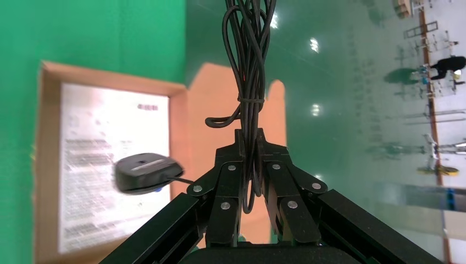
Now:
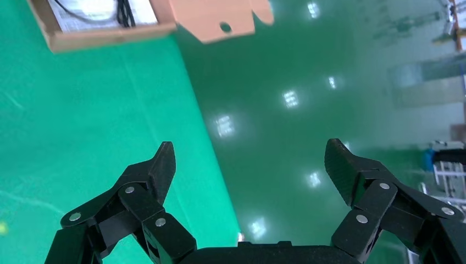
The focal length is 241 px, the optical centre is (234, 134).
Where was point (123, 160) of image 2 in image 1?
out of view
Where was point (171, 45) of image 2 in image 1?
hidden
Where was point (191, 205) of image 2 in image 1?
out of view
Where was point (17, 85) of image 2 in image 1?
out of view
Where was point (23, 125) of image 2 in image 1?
out of view
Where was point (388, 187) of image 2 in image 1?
on the gripper
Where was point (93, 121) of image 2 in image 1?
out of view
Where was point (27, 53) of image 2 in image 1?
out of view
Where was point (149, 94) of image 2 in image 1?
out of view
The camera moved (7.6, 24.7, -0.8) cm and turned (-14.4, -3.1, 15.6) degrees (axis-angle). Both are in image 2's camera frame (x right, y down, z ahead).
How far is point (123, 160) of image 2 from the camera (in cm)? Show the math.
In image 1: out of view, so can't triangulate
Estimated depth ≈ 36.8 cm
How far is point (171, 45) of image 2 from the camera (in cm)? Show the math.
In image 1: hidden, so can't triangulate
Estimated depth ≈ 43.8 cm
